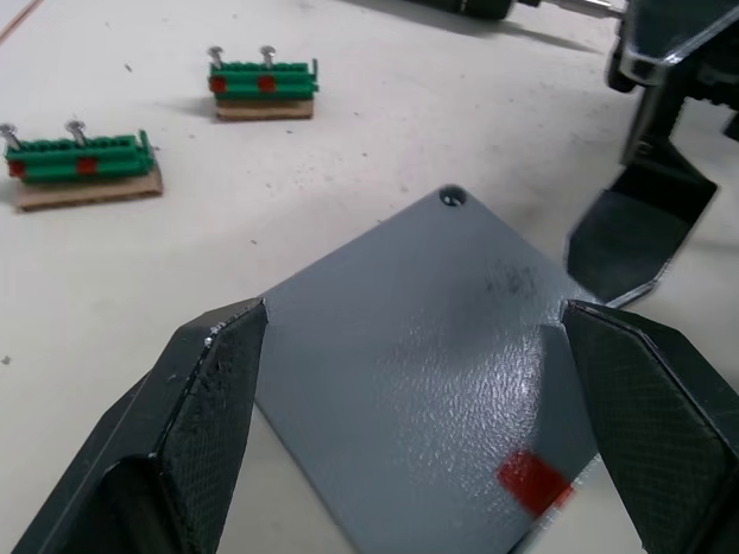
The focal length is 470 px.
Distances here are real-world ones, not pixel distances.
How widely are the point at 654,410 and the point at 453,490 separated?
0.038m

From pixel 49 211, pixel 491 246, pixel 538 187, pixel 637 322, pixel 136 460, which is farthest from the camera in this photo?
pixel 538 187

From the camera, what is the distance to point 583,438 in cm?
8.8

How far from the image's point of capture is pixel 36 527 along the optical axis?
53 millimetres

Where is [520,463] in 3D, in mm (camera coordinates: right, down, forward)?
(29, 35, 88)

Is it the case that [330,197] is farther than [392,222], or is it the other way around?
[330,197]

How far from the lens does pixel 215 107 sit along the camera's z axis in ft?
0.690

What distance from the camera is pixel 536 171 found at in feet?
0.698

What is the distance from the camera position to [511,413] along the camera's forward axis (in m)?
0.094

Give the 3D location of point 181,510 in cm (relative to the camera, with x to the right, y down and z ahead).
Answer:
(-2.5, 3.0, 6.0)

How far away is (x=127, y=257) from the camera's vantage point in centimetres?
16.5

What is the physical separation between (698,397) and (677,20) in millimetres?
81

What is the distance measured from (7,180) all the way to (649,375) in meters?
0.215

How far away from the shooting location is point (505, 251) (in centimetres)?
11.8

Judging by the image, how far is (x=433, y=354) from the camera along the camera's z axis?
0.102 meters

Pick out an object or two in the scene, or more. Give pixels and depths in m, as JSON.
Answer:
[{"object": "lid", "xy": [431, 384], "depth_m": 0.097}]

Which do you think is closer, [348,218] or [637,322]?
[637,322]

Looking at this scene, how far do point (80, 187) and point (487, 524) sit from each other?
17.7 centimetres
